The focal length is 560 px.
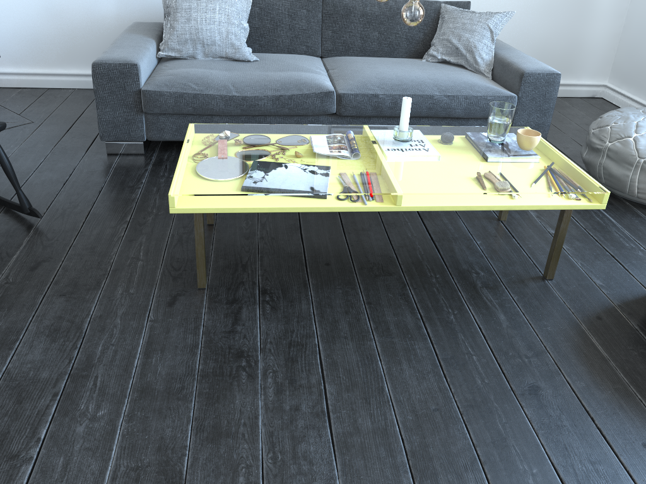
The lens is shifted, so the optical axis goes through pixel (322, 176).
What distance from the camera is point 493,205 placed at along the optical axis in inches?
69.9

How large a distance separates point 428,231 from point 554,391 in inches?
34.4

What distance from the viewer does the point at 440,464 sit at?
1.32 metres

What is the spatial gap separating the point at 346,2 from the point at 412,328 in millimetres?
2241

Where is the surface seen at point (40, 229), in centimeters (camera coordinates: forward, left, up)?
(216, 110, -21)

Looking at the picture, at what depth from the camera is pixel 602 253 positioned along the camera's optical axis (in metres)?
2.22

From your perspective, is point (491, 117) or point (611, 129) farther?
point (611, 129)

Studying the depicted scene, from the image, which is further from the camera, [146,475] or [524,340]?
[524,340]

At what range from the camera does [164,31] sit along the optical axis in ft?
10.2

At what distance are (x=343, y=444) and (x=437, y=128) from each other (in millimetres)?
11535

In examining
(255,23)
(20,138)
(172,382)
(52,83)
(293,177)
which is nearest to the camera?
(172,382)

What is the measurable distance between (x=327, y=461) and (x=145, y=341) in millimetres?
654

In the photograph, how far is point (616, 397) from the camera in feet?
5.06

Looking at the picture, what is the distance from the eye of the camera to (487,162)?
37.3 ft

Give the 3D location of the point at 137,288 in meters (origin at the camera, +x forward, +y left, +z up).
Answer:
(1.86, 0.62, -0.38)

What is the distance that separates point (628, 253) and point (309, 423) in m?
1.54

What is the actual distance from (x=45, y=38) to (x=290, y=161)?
8.26 metres

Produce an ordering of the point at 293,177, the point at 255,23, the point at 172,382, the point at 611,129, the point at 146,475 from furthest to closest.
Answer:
the point at 293,177, the point at 255,23, the point at 611,129, the point at 172,382, the point at 146,475

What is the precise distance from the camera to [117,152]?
9.26ft

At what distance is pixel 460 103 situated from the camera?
2.87 m

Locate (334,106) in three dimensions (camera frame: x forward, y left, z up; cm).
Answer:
(281, -6, 35)

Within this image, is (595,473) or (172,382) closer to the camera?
(595,473)

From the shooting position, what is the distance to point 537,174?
10.9 meters
